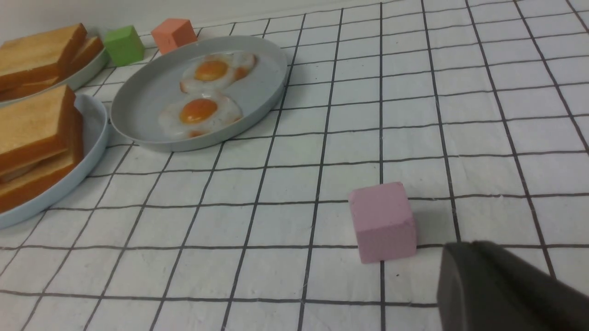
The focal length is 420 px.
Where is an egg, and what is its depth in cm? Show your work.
Position in the image: (199, 115)
Opposite edges: (159, 126), (235, 102)
Size in the image = √((235 − 159)² + (126 − 102)²) = 80 px
Real size ≈ 7.7 cm
Depth = focal length × real size ÷ size in the image = 420 × 7.7 ÷ 80 = 40.4 cm
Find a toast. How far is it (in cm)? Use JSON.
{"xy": [35, 123], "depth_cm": 38.6}
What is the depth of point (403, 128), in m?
0.347
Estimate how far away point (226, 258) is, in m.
0.292
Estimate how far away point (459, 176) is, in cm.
30.0
